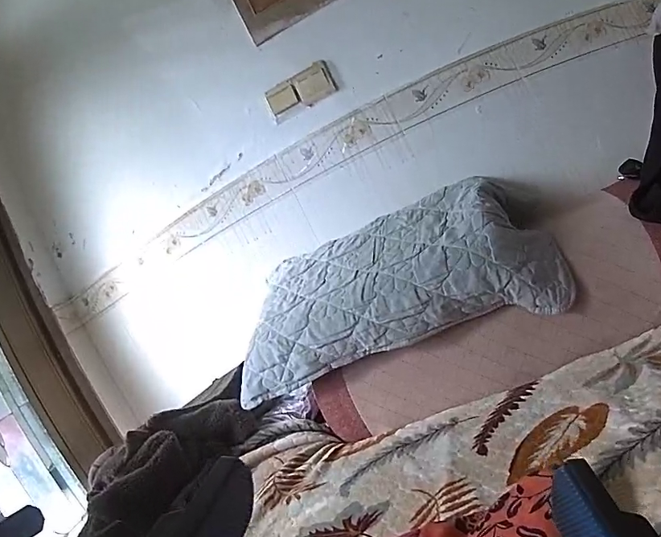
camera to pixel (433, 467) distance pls 66.5 centimetres
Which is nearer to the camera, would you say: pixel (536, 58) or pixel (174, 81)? pixel (536, 58)
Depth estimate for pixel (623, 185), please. 90.5 centimetres
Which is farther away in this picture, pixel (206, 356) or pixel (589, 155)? pixel (206, 356)
